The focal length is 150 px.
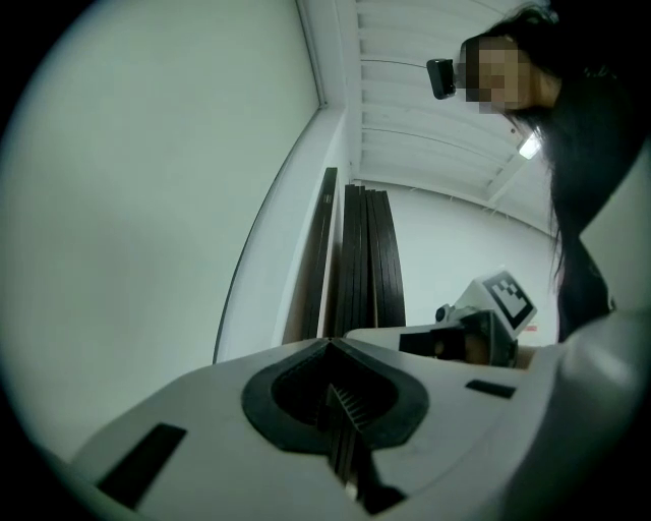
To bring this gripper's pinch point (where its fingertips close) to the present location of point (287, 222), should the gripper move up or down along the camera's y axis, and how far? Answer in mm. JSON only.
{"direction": "up", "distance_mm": 231}

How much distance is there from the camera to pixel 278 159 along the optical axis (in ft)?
2.468

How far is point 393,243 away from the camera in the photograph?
760mm

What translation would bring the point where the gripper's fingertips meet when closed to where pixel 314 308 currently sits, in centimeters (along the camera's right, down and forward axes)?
(-5.7, 13.9, 50.1)

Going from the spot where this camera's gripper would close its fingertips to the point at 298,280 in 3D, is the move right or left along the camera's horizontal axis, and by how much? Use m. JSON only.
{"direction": "left", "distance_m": 0.129}

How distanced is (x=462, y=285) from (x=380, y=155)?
1.888 metres

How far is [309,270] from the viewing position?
65.9cm

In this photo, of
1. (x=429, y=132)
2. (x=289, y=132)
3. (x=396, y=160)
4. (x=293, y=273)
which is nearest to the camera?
(x=293, y=273)

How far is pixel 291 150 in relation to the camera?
2.738 feet

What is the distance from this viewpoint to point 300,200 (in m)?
0.692

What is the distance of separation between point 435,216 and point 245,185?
2.164m

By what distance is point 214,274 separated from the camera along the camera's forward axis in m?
0.506

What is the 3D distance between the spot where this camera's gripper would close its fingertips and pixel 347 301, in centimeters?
59.9

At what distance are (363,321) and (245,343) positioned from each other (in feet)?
1.683

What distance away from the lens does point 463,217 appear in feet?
5.603

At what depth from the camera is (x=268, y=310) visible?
561 millimetres

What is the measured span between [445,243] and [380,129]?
154.7cm

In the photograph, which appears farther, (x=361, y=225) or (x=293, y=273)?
(x=361, y=225)

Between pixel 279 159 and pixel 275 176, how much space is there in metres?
0.113

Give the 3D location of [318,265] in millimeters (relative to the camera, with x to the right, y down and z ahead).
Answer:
(-34, 14, 662)

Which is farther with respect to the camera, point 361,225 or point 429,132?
point 429,132

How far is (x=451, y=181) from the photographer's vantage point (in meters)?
1.649

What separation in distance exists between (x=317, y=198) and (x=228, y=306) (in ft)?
2.153

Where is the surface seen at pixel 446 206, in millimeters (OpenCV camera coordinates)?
(1684, -791, 1779)

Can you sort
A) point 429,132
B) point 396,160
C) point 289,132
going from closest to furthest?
point 289,132
point 429,132
point 396,160

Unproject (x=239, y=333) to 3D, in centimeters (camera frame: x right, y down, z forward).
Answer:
(-35.5, 29.1, 54.3)

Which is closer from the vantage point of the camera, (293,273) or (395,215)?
(293,273)
